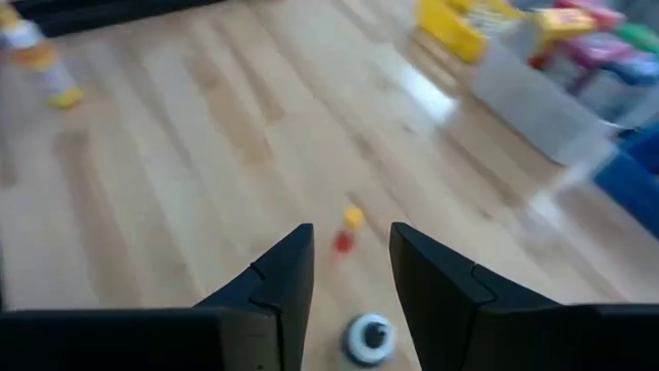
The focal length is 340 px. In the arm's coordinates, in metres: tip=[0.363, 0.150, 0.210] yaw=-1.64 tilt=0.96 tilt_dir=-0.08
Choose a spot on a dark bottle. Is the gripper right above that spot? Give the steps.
Dark bottle: pixel (368, 335)
Going straight down, the gripper lands at: (335, 348)
Gap right in the picture ≈ 0.024 m
Gap up in the picture ≈ 0.003 m
Picture right, in the arm's axes = (cos(yaw), sin(yaw)) = (cos(-1.64), sin(-1.64)) = (-0.069, -0.998)
Picture up, in the arm's axes = (-sin(yaw), cos(yaw)) = (0.998, -0.069)
Move = gap right * picture right + gap up * picture up = 0.024 * (-0.069, -0.998) + 0.003 * (0.998, -0.069) = (0.001, -0.024) m
Target = tip + move = (0.363, 0.150) + (0.001, -0.024) = (0.364, 0.126) m
Length of the move = sqrt(0.001^2 + (-0.024)^2) = 0.024 m
Lined up (within 0.02 m)? 0.024 >= 0.02, so no
